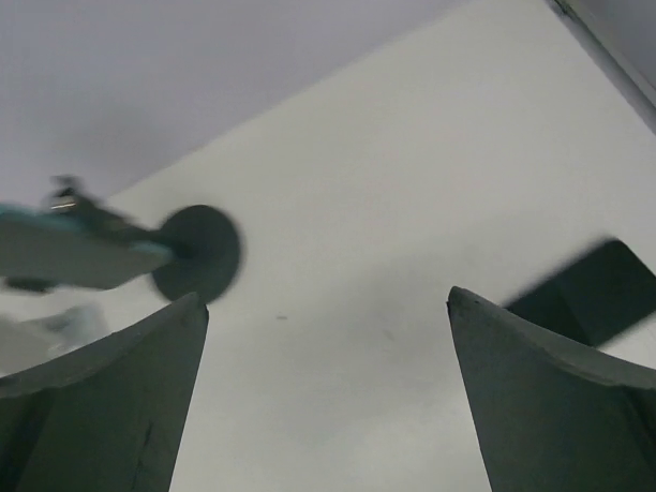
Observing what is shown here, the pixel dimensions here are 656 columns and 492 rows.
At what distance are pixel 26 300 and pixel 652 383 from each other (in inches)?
23.46

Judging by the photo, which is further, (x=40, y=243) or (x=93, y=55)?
(x=93, y=55)

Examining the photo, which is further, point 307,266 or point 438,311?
point 307,266

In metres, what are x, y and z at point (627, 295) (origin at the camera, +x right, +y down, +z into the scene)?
(0.239, 0.039, 0.329)

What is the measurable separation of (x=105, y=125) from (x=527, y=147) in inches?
16.16

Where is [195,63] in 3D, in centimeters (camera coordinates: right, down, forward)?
(-12.5, -17.2, 39.6)

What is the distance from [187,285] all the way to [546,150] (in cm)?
37.3

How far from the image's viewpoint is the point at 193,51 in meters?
0.39

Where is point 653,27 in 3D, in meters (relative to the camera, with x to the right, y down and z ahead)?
(0.284, -0.191, 0.363)

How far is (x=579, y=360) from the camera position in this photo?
82 mm

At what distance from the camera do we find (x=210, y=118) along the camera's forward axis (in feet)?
1.51

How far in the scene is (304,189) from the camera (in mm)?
435

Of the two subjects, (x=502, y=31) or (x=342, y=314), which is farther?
(x=502, y=31)

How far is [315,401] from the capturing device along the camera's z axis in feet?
1.25

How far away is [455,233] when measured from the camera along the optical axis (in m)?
0.38

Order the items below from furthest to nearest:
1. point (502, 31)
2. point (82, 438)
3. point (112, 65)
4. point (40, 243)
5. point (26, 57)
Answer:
1. point (502, 31)
2. point (112, 65)
3. point (26, 57)
4. point (40, 243)
5. point (82, 438)

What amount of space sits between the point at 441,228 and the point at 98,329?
381 mm

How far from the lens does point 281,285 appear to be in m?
0.42

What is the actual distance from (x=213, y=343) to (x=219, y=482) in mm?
128

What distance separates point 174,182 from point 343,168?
0.20 metres

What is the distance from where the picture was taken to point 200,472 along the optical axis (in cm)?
39.2

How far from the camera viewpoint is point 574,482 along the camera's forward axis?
7.5 cm

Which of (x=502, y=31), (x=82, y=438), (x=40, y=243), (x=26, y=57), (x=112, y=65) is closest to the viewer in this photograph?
(x=82, y=438)
